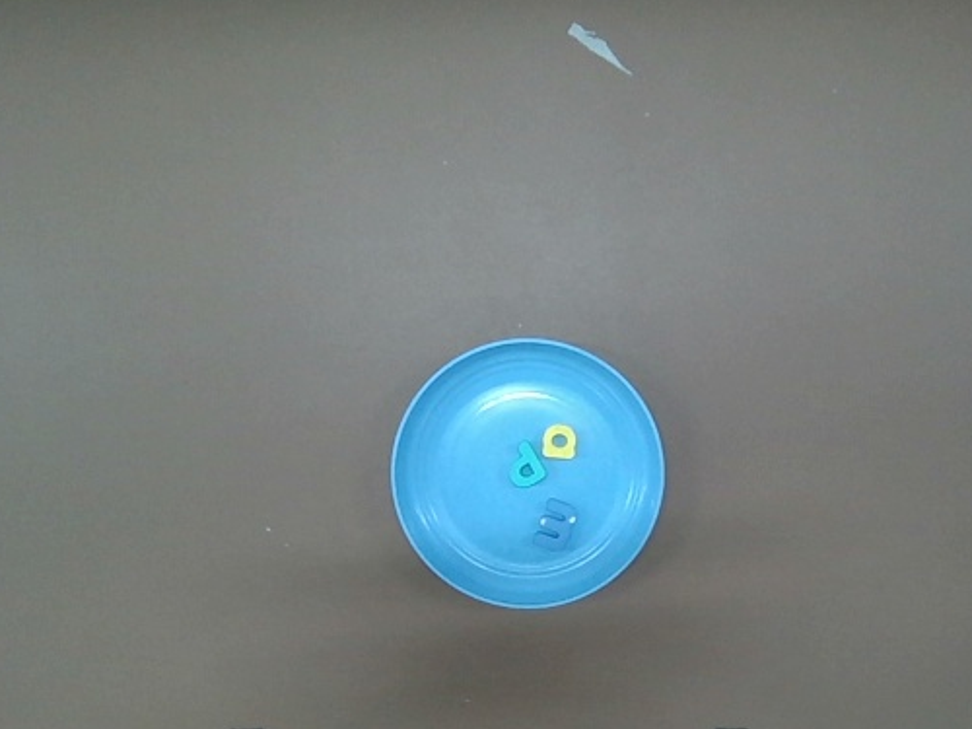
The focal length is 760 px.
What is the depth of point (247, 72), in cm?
53.8
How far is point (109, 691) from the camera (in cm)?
58.7
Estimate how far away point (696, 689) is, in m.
0.59
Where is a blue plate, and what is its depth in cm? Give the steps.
Location: (527, 457)
Endpoints: (432, 378), (623, 569)
Size in the image = sqrt((623 - 432)**2 + (569 - 378)**2) = 270 px
Real size ~ 19.7 cm
Depth = focal length * real size / size in the image = 760 * 19.7 / 270 = 55.5 cm
